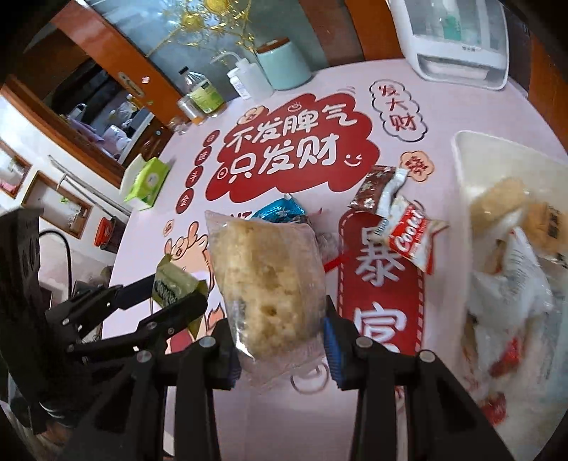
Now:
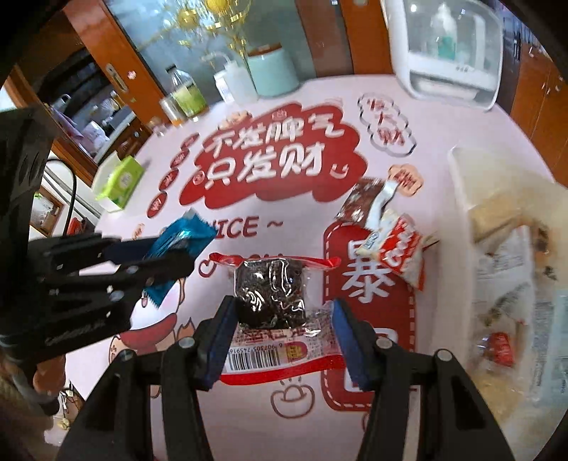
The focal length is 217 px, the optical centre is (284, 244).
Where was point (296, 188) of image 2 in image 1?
[313, 179]
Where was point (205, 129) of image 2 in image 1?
[224, 126]
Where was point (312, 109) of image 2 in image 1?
[326, 99]
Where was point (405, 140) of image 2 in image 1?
[416, 126]
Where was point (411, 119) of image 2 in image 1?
[422, 104]
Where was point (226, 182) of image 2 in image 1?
[248, 176]
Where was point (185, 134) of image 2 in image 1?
[206, 131]
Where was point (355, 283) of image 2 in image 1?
[368, 267]
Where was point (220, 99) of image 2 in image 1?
[237, 95]
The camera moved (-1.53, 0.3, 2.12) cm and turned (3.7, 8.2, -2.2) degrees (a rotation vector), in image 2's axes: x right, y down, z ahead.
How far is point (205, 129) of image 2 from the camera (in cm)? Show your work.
In image 1: (224, 126)
Lens distortion: too large to triangulate
Depth by eye: about 46.7 cm
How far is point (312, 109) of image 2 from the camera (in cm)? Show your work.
In image 1: (326, 99)
Lens distortion: too large to triangulate
Depth by eye: about 37.8 cm
